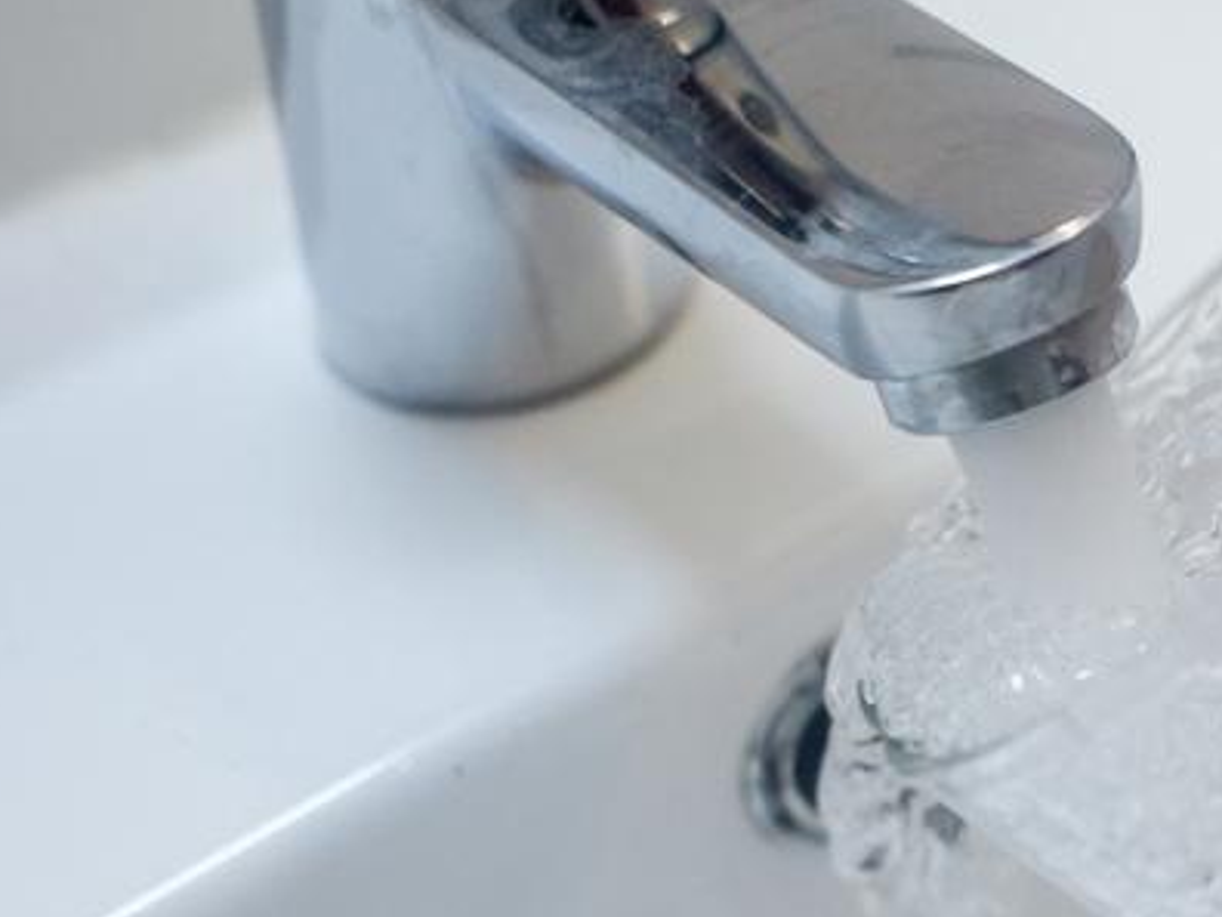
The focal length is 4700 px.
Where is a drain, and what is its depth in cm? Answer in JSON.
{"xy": [791, 754], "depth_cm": 49.4}
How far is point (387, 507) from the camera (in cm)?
49.0
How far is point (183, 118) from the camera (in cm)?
53.1
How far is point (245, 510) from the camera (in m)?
0.489
